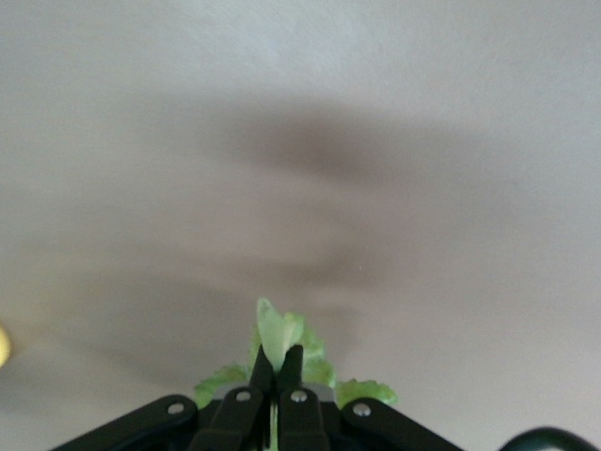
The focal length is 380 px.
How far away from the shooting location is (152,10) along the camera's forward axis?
21.3 centimetres

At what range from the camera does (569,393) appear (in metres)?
0.309

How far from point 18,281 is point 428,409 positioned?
1.100 feet

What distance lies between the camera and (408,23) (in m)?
0.212

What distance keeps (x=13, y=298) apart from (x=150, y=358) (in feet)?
0.356

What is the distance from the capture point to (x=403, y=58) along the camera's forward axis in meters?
0.219

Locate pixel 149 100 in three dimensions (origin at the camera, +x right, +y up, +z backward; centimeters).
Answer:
(-9.1, 7.5, -23.1)

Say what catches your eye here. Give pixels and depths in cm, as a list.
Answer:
- leaf (281, 335): 15.8 cm

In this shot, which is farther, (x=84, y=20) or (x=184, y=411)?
(x=84, y=20)

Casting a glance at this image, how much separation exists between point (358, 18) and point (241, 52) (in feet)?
0.226

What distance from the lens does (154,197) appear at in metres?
0.254

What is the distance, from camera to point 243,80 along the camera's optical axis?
226 millimetres

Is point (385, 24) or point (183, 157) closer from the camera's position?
point (385, 24)

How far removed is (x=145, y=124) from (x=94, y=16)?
0.203 ft

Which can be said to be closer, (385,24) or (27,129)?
(385,24)

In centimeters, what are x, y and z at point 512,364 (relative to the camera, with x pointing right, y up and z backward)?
(16.9, -11.1, -29.9)

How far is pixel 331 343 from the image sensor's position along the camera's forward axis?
294 mm

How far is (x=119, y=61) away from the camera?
223mm
